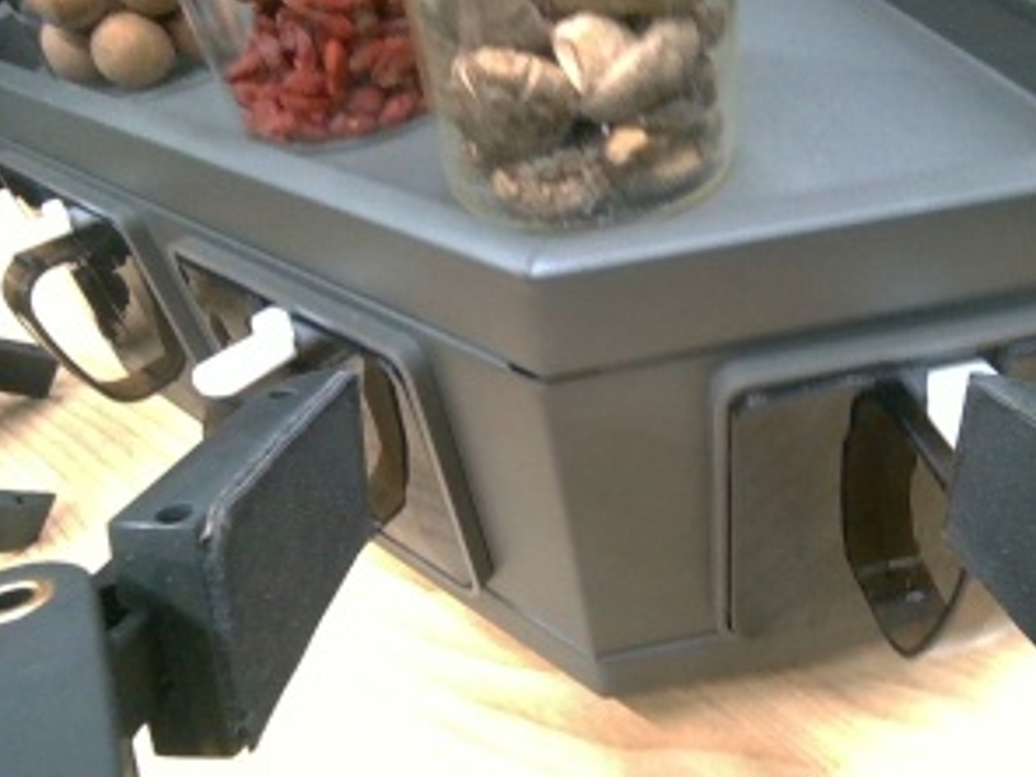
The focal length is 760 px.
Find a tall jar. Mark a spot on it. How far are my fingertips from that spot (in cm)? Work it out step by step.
Where the fingertips would meet: pixel (650, 400), depth ≈ 11.2 cm
Tall jar: pixel (572, 29), depth ≈ 13.1 cm
Ahead = object depth − fingertip depth = 13.1 − 11.2 = 1.9 cm
Right of the fingertips ≈ -1.2 cm
Down from the fingertips ≈ -6.3 cm
Straight-line distance = √(ahead² + right² + down²) = √(1.9² + (-1.2)² + (-6.3)²) = 6.7 cm
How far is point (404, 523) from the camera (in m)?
0.194
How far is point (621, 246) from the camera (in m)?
0.110
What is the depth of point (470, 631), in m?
0.234
